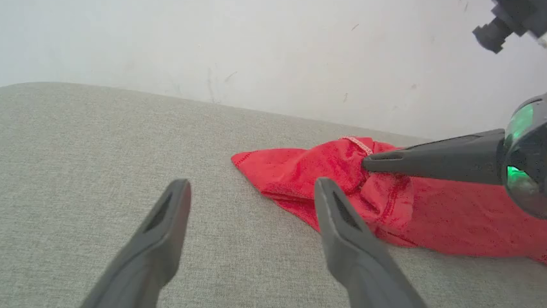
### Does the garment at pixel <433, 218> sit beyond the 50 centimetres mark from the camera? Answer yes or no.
No.

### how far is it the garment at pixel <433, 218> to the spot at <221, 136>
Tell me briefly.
22 centimetres or so.

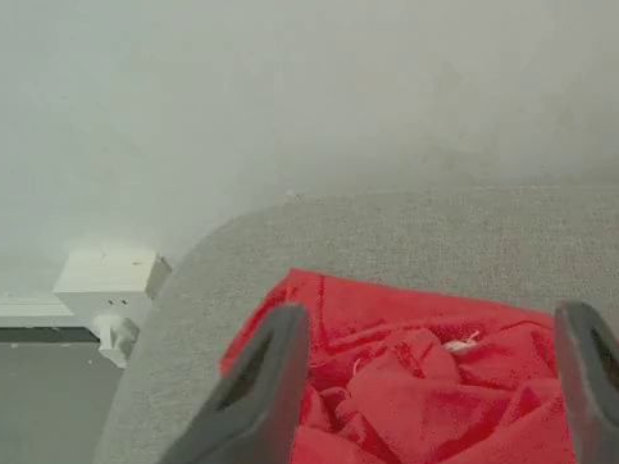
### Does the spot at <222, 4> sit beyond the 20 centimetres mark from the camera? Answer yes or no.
Yes.

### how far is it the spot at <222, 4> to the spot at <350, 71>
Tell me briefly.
9 centimetres or so.

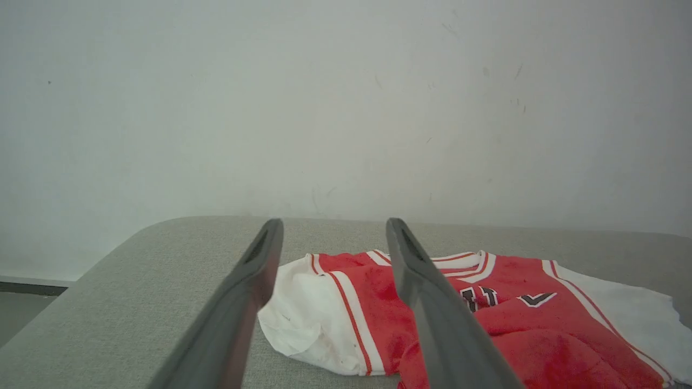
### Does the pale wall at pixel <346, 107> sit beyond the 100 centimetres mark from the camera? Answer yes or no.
No.

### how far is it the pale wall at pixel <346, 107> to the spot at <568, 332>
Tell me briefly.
45 centimetres or so.

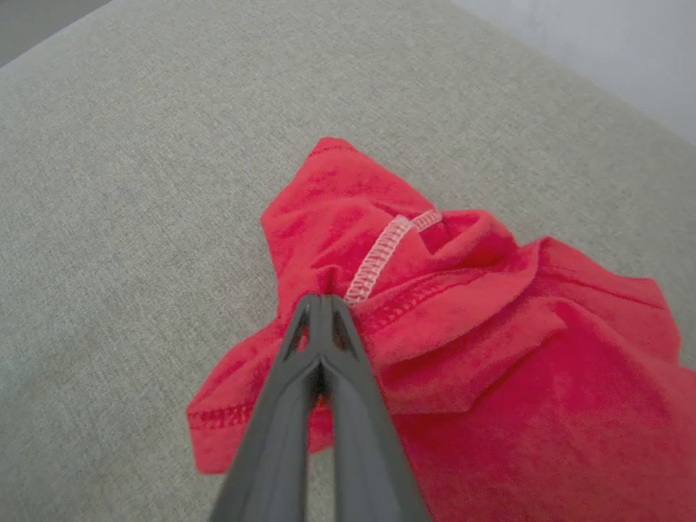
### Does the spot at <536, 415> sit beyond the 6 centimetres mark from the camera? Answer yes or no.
Yes.

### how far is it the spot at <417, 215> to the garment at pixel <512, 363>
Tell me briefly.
6 centimetres or so.

